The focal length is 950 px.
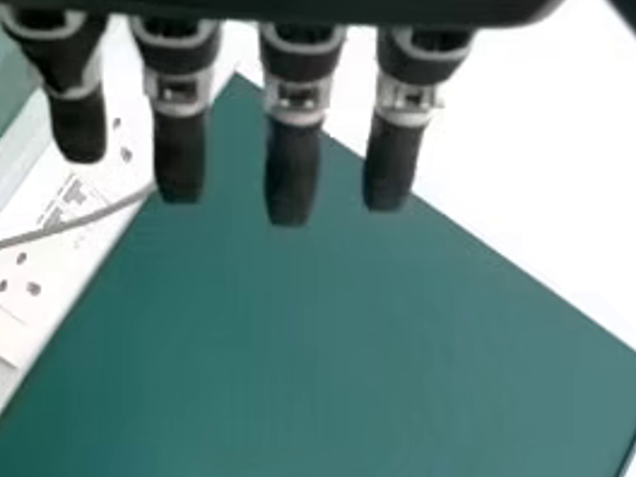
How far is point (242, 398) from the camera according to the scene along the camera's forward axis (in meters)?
0.620

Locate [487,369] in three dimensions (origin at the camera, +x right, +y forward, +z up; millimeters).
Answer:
(123, 678, -95)

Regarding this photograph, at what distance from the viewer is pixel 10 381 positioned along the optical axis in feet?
1.870

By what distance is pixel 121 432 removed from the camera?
0.592 metres

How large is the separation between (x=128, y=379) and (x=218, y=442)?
0.236ft

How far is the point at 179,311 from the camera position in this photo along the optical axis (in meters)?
0.617

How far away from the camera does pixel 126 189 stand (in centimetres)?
60.9

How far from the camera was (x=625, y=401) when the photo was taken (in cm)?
71.0

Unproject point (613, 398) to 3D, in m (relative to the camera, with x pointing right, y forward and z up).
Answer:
(0.228, 0.707, -0.123)

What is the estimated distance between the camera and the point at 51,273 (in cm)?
58.6

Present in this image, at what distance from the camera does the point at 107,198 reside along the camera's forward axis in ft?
1.980

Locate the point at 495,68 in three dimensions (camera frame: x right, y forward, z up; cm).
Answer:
(13.7, 71.9, 13.1)

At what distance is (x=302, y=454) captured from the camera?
2.057 ft

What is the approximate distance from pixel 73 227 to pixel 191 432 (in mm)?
154
